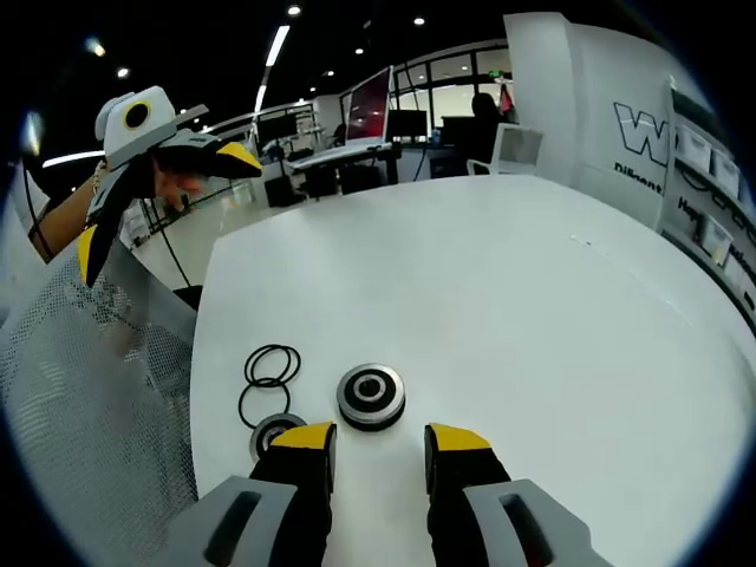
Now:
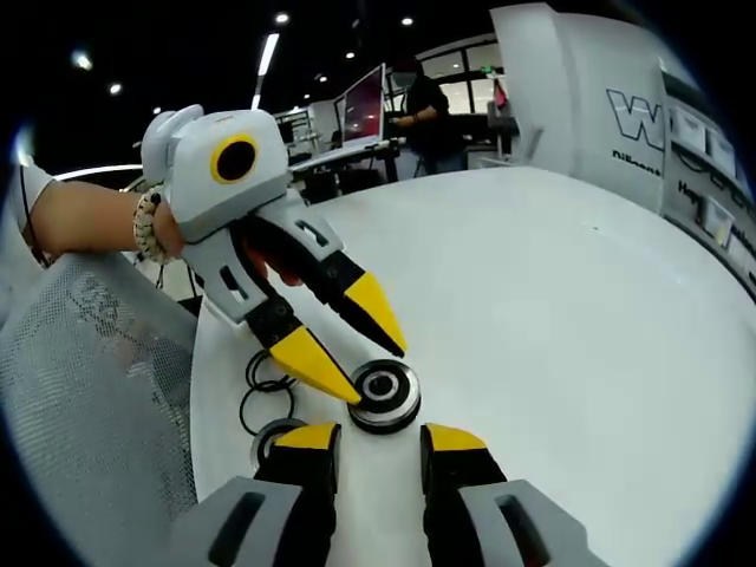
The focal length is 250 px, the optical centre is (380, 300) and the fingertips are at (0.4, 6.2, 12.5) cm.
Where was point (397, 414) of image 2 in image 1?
[384, 414]
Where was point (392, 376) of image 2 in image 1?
[380, 379]
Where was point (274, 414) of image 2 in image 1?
[271, 408]
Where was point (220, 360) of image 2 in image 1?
[219, 355]
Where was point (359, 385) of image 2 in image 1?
[350, 386]
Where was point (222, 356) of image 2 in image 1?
[221, 351]
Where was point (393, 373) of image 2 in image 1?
[381, 377]
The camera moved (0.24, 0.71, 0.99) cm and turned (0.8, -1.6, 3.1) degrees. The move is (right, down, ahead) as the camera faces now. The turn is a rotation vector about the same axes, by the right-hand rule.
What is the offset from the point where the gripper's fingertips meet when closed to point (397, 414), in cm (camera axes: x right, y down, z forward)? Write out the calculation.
Match in image 1: (384, 414)
Lens distortion: small
Without the rotation = (384, 414) rotated by (-0.8, 1.6, -3.1) degrees = (397, 418)
Shift in y = 418 − 414 = 4 px, too small to triangulate
Depth by eye ≈ 11.8 cm
Right of the camera ≈ 0.9 cm
Down from the camera ≈ 5.8 cm
Offset = (right, down, depth) − fingertips = (0.9, 5.8, 11.8) − (0.4, 6.2, 12.5) = (0.5, -0.4, -0.7) cm
Would the fingertips close on that exact spot? yes
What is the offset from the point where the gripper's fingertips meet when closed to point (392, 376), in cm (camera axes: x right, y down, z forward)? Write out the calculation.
Match in image 1: (380, 379)
Lens distortion: small
Without the rotation = (380, 379) rotated by (-0.8, 1.6, -3.1) degrees = (391, 383)
Shift in y = 383 − 376 = 7 px, too small to triangulate
Depth by eye ≈ 13.3 cm
Right of the camera = (x − centre x) × depth / focal length = (392 − 380) × 13.3 / 250 = 0.6 cm
Down from the camera = (y − centre y) × depth / focal length = (376 − 300) × 13.3 / 250 = 4.0 cm
Offset = (right, down, depth) − fingertips = (0.6, 4.0, 13.3) − (0.4, 6.2, 12.5) = (0.2, -2.2, 0.8) cm
Would the fingertips close on that exact spot? no
